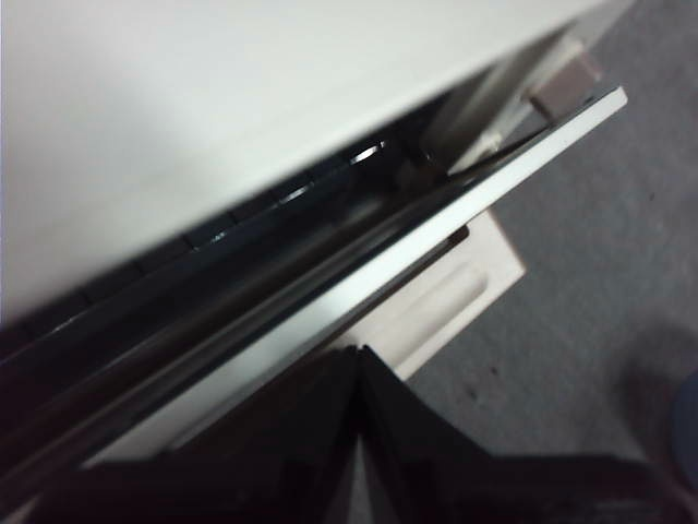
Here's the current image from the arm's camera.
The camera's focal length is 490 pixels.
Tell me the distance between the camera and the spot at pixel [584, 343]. Approximately 37.4 centimeters.
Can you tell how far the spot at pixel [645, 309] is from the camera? About 40.0 centimeters.
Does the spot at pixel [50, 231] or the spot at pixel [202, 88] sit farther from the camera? The spot at pixel [202, 88] is the farther one.
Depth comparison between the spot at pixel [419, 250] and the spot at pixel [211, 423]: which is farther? The spot at pixel [419, 250] is the farther one.
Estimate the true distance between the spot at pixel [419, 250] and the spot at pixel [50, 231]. It comes to 9.2 centimeters.
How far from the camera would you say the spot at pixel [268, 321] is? Looks like 12.6 centimeters.
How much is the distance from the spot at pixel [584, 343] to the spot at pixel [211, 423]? Somewhere around 32.7 centimeters.
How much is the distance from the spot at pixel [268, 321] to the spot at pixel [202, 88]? I'd say 6.3 centimeters.
